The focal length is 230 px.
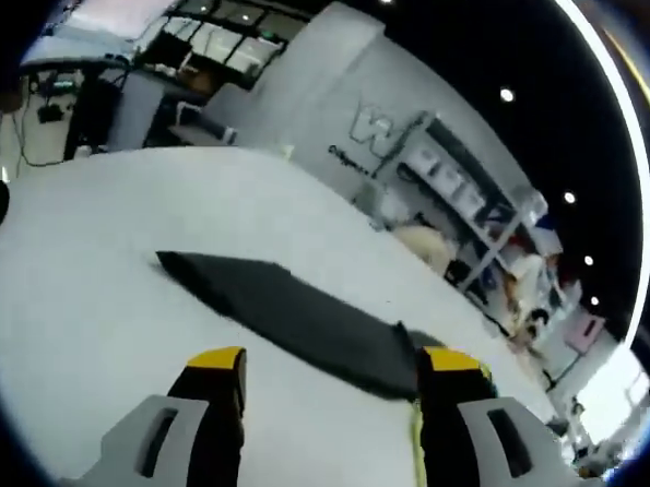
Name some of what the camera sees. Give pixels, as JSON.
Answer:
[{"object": "thin yellow strip", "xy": [416, 458]}]

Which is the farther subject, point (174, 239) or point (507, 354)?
point (507, 354)

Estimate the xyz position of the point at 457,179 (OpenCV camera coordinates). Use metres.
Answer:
(1.349, -0.668, 2.040)

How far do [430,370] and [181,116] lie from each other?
217.8 cm

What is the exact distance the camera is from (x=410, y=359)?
267 mm

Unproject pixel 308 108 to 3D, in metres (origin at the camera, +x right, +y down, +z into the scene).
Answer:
(-0.180, -1.429, 2.158)

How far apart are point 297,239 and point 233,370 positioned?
30.0 centimetres

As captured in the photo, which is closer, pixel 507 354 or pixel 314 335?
pixel 314 335

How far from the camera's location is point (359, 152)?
2.57 m

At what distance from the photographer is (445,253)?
5.010 feet

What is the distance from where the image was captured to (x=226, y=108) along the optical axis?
5.648 ft

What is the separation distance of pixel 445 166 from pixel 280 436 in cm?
243.8

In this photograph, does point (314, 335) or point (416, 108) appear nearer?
point (314, 335)

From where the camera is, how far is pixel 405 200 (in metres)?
2.69

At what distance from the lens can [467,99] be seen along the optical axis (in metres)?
2.17

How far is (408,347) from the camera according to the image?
0.29 metres

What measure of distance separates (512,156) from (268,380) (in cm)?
379.0

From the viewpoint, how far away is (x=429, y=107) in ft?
7.51
